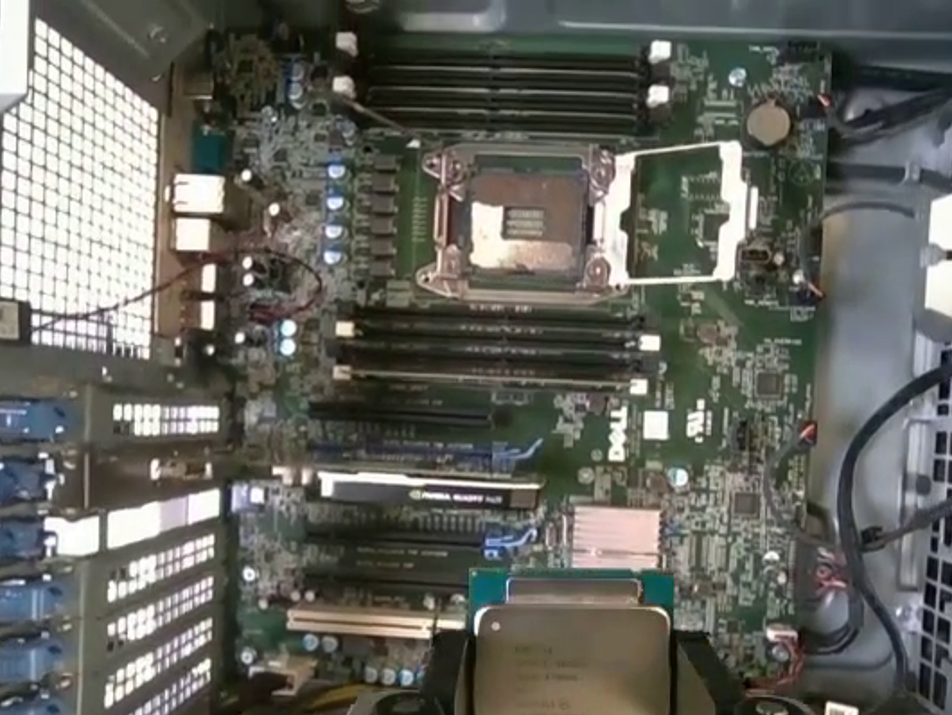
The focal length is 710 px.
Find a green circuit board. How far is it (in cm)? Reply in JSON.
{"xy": [554, 324], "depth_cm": 34.3}
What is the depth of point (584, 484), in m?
0.348
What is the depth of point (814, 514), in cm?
35.9
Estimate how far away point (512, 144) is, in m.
0.344
